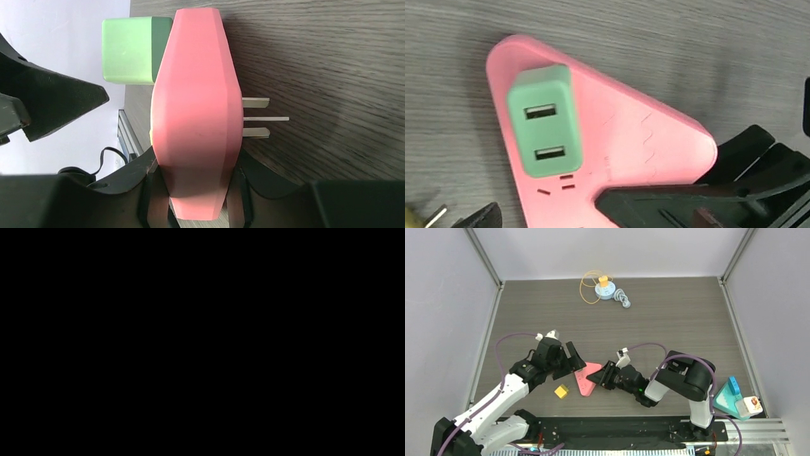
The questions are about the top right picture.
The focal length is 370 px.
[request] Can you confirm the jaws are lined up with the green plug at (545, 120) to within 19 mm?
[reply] No.
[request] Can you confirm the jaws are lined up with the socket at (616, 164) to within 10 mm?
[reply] No.
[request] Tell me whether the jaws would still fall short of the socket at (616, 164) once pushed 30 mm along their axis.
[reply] Yes.
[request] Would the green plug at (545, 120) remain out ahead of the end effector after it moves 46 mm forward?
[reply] No.
